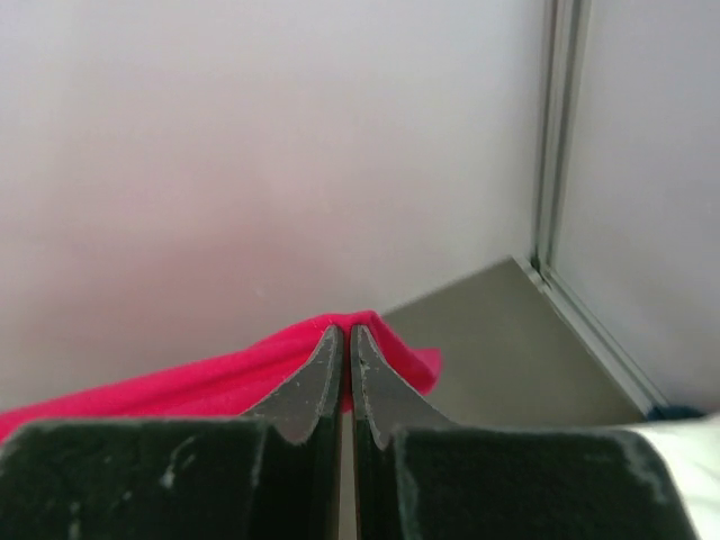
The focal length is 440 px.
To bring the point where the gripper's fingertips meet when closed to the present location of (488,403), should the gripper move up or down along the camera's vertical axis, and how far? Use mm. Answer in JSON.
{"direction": "down", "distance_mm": 156}

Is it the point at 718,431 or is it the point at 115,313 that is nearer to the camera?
the point at 718,431

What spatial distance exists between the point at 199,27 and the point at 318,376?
366mm

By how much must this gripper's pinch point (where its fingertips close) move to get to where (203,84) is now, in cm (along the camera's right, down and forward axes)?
(-13.6, -18.9, 24.1)

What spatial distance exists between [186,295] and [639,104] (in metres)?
0.54

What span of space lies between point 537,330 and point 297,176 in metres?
0.41

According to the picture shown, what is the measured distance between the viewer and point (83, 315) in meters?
0.53

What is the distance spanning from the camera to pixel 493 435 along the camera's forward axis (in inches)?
1.30

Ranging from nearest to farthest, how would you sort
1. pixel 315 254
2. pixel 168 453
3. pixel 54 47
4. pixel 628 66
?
1. pixel 168 453
2. pixel 54 47
3. pixel 628 66
4. pixel 315 254

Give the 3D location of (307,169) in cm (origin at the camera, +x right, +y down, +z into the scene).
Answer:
(-5.8, -11.5, 48.8)

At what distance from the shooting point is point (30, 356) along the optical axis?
544 mm

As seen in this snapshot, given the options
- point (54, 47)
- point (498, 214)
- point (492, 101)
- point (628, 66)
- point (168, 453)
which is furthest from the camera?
point (498, 214)

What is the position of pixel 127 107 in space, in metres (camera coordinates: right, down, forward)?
(-0.204, -0.146, 0.383)

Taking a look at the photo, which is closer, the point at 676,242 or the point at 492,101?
the point at 676,242

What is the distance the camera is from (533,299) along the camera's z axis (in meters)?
0.67

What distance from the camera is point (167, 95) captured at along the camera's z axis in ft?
1.27

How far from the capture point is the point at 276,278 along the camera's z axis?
590 mm

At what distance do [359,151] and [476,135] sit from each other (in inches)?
5.88

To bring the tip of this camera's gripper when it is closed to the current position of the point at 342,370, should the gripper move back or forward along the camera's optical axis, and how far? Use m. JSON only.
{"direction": "back", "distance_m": 0.044}

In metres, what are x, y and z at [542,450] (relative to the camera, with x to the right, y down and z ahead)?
(0.014, 0.013, 0.032)

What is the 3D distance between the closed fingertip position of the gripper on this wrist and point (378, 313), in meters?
0.58

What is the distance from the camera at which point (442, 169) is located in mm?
551

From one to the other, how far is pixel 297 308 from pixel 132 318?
0.22m

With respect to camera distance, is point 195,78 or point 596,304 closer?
point 195,78

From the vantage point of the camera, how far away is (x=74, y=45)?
0.34 m

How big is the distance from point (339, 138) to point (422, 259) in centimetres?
25.1

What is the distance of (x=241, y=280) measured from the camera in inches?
22.53
